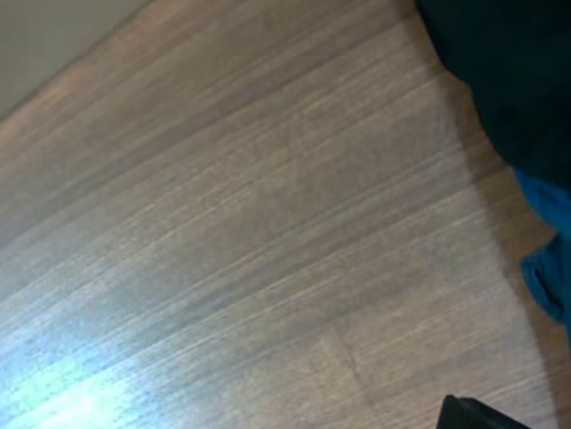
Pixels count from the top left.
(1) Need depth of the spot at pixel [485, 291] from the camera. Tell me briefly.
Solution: Relative to the camera, the spot at pixel [485, 291] sits at a depth of 33.3 cm.
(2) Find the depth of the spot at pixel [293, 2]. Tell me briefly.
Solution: The spot at pixel [293, 2] has a depth from the camera of 37.3 cm.
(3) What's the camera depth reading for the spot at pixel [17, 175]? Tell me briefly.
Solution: The spot at pixel [17, 175] is at a depth of 39.8 cm.
